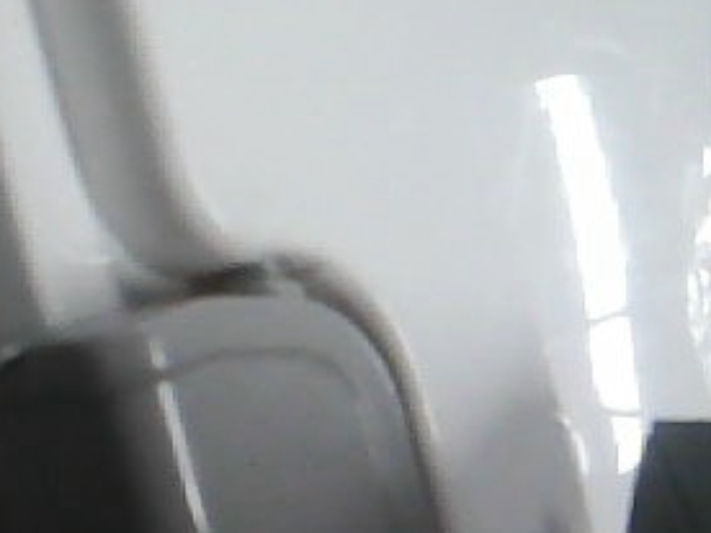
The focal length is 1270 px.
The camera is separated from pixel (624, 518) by 0.14 meters.
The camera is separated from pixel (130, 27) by 0.10 meters.
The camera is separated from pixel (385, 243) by 0.11 meters.
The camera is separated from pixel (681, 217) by 0.16 meters.
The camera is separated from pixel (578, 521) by 0.14 meters.
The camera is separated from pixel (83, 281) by 0.10 meters.
